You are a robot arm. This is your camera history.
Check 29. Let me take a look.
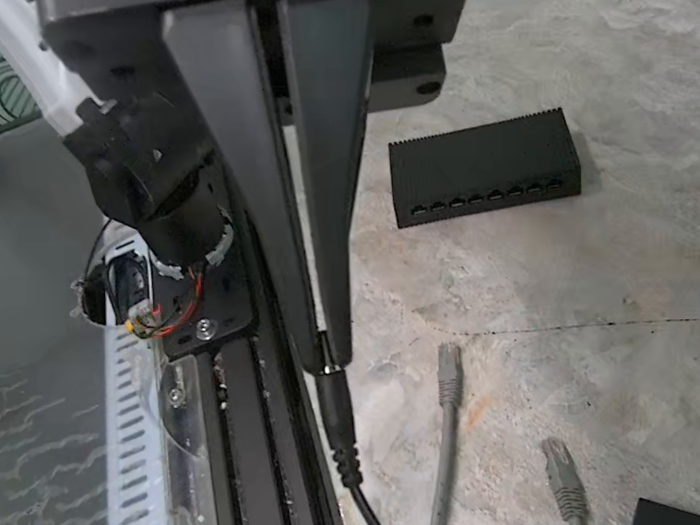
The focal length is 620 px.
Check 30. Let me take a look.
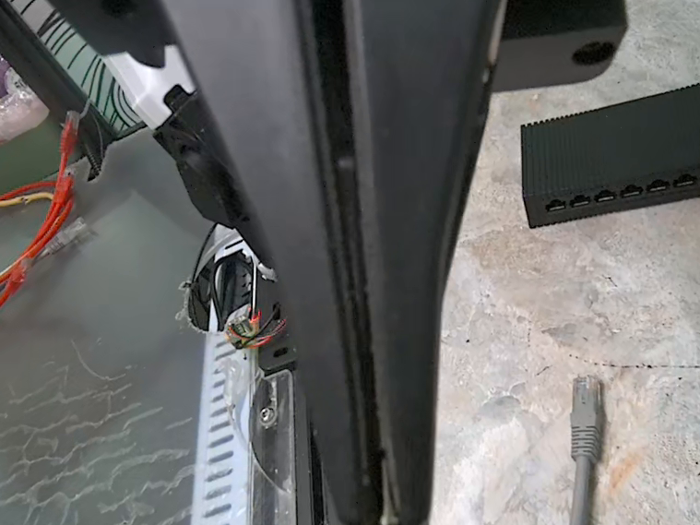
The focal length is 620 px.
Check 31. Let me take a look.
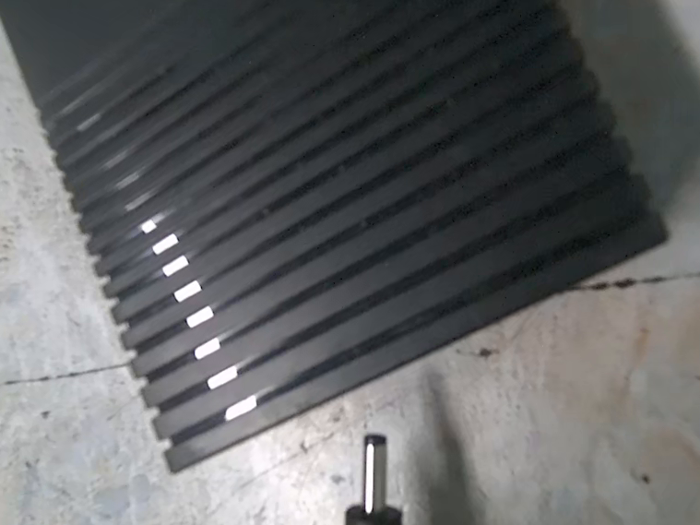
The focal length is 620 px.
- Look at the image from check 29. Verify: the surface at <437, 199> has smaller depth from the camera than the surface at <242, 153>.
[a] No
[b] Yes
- [a]
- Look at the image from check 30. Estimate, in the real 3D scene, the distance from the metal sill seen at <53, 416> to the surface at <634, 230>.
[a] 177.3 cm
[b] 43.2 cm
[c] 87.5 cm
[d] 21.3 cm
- [b]
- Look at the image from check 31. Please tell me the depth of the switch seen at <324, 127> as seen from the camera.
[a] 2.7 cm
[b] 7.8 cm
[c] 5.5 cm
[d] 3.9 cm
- [b]
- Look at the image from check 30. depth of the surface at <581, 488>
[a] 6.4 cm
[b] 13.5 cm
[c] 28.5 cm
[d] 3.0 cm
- [c]
